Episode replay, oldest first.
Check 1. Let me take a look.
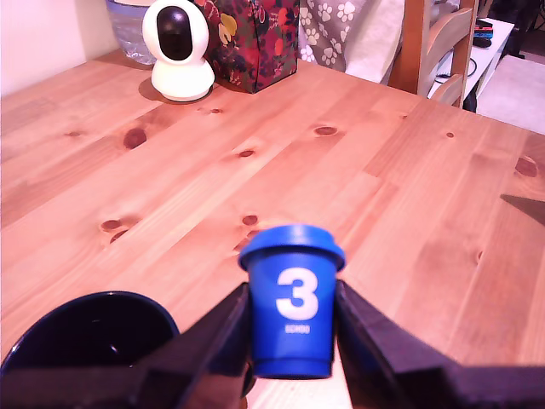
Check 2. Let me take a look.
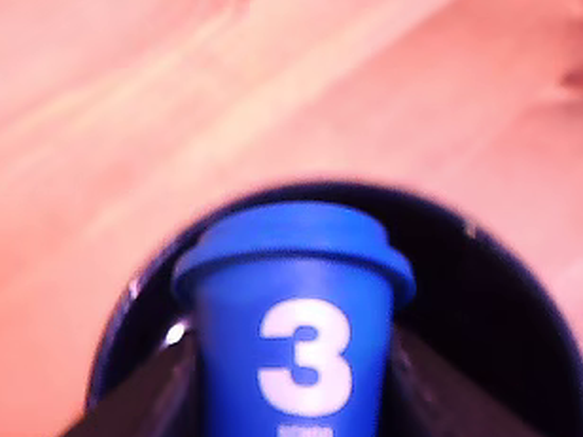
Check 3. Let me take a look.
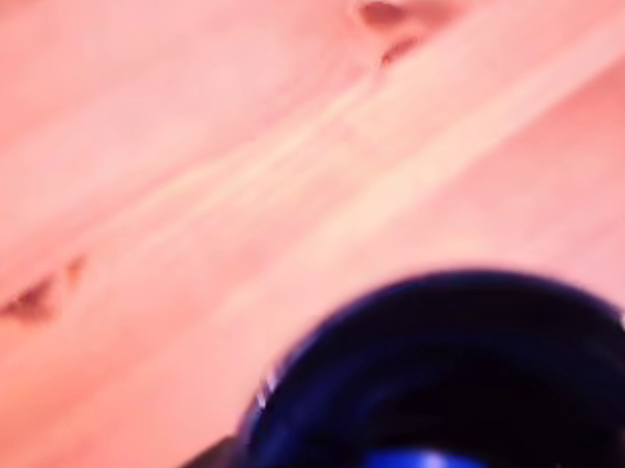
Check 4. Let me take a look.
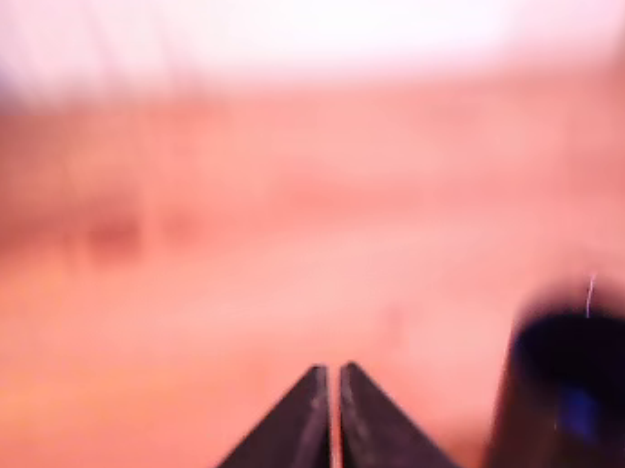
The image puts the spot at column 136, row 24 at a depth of 27.9 inches.
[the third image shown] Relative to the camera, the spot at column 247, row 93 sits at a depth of 11.7 inches.
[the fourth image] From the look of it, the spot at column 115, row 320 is 19.5 inches from the camera.
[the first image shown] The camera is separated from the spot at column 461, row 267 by 13.3 inches.
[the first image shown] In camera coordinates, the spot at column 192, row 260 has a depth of 13.3 inches.
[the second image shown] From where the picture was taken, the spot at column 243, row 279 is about 4.5 inches away.
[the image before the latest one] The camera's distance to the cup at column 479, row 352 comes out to 6.8 inches.
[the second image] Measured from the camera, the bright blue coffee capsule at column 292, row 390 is 4.2 inches away.
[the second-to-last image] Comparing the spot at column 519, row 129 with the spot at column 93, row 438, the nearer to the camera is the spot at column 93, row 438.
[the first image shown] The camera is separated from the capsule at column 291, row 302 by 4.2 inches.
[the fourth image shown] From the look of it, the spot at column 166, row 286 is 20.7 inches from the camera.
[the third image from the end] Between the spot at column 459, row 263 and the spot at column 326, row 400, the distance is 2.3 inches.
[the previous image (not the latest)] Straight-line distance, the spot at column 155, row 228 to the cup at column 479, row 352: 5.2 inches.
